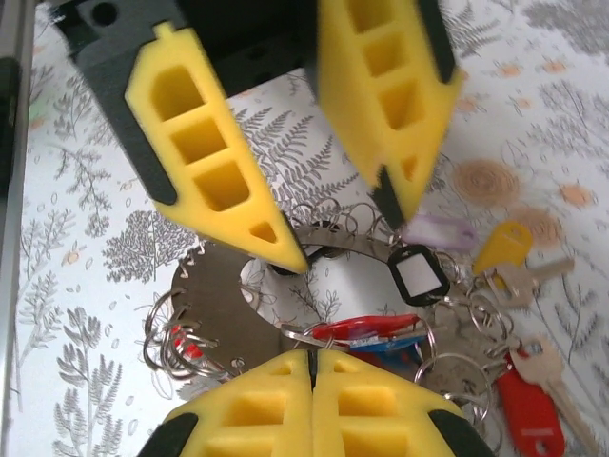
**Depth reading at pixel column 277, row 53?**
13 centimetres

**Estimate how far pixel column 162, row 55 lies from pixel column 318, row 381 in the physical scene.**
8 centimetres

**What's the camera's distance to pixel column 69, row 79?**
37 centimetres

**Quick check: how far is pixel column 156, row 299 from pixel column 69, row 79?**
29 centimetres

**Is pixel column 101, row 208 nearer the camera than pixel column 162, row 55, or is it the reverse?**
pixel column 162, row 55

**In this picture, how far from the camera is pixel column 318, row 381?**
7 centimetres

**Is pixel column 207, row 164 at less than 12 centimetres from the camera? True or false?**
true

